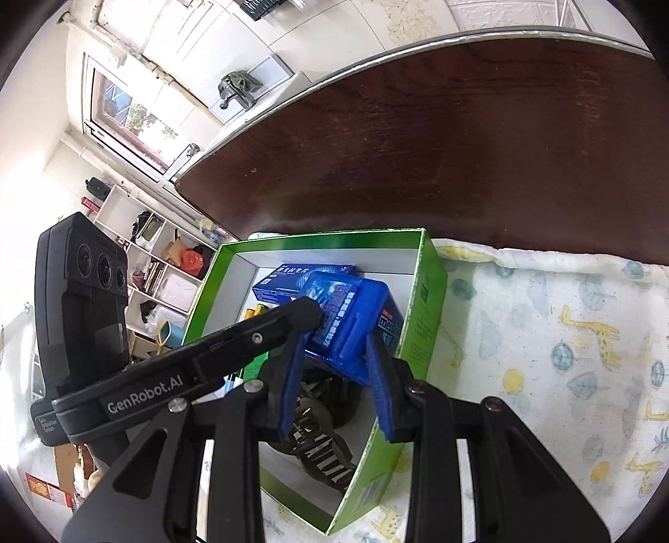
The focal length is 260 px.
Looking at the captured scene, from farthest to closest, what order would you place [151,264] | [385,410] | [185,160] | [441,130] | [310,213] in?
[151,264], [185,160], [310,213], [441,130], [385,410]

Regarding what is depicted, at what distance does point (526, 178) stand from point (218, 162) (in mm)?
277

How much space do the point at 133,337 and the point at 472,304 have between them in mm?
2167

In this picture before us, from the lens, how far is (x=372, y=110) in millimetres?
127

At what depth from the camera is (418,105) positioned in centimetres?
11.2

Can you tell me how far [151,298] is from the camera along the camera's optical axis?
170.6 cm

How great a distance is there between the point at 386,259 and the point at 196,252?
223.6cm

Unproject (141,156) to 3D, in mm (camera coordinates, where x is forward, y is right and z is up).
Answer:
(1445, -1558, 930)

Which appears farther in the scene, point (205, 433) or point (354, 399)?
point (354, 399)

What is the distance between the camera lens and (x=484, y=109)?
9.5 cm

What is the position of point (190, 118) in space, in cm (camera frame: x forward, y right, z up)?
(82.1, -63.0, 66.4)

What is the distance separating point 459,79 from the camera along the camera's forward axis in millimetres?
86

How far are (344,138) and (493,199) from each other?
11.2 centimetres

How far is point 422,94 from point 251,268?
12.93 inches

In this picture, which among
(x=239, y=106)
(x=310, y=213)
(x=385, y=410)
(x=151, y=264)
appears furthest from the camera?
(x=151, y=264)

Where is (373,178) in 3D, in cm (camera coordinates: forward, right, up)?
(18.5, 2.8, 7.3)

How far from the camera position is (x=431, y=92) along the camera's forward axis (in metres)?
0.101

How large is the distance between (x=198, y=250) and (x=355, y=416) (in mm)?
2276

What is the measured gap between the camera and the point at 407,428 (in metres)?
0.064

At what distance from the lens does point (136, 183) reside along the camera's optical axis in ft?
5.010

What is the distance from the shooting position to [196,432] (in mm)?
60

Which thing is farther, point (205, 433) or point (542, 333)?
point (542, 333)

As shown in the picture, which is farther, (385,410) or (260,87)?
(260,87)
